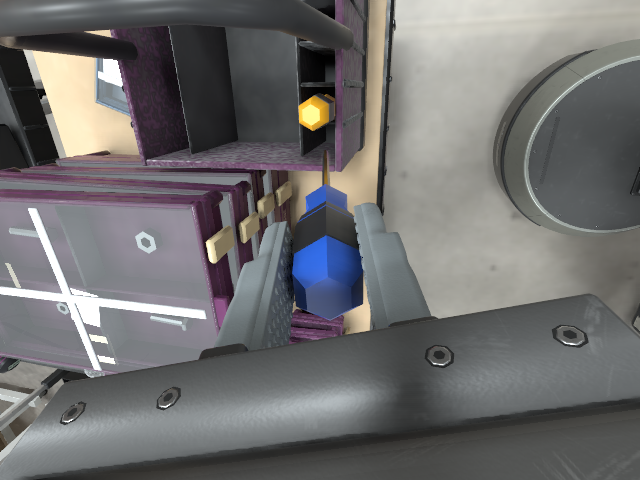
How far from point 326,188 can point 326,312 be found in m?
0.087

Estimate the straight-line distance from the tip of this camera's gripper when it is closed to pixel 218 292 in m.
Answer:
0.251

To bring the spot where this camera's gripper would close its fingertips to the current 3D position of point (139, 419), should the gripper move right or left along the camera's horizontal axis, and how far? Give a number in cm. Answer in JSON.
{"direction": "left", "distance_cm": 3.5}

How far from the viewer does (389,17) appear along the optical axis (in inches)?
18.69

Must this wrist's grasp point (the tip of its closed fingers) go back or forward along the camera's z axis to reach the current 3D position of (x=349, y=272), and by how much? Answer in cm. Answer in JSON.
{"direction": "back", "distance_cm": 3.8}

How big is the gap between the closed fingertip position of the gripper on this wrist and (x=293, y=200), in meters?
0.472

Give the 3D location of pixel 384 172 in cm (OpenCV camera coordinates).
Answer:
(11.0, -11.6, 57.0)

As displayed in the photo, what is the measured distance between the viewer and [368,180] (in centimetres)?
57.0

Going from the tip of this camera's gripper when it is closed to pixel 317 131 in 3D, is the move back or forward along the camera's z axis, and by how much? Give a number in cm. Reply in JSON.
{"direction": "forward", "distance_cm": 31.2}

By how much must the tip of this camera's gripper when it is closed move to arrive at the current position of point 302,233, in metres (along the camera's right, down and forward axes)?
(-0.010, 0.001, -0.012)

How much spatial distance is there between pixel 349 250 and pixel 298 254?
0.064ft

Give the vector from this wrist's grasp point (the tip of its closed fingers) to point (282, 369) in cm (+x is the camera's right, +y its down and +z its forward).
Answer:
(-0.9, 2.8, -9.0)

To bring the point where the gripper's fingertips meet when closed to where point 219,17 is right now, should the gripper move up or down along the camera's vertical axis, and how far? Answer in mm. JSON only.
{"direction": "up", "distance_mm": 121}

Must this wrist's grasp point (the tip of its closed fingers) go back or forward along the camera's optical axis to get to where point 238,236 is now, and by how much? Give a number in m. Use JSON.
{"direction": "forward", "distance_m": 0.249}

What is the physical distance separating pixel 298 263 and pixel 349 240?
2.3 centimetres

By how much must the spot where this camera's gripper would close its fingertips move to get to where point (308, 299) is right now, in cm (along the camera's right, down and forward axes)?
(-0.6, 2.4, -3.7)

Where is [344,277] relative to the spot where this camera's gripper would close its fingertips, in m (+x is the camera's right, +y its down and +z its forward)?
(0.006, 0.017, -0.039)

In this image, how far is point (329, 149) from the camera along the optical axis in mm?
467

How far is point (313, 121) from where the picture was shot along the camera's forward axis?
0.984 feet

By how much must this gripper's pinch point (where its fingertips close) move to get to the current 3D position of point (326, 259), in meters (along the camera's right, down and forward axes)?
(0.000, 0.010, -0.039)
